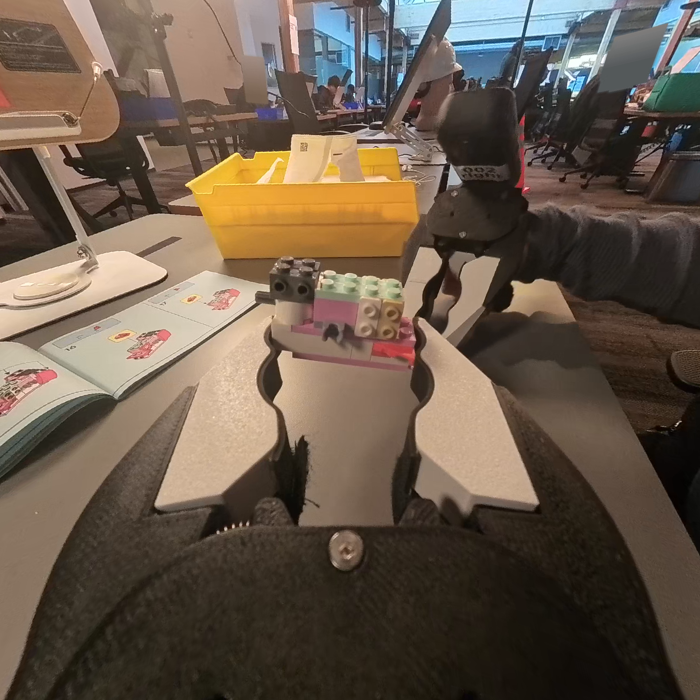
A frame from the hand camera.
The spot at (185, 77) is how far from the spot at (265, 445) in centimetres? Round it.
~657 cm

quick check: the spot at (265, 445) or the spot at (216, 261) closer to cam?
the spot at (265, 445)

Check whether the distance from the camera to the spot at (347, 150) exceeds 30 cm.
yes

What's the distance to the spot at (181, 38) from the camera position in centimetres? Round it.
~430 cm

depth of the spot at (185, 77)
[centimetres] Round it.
~448 cm

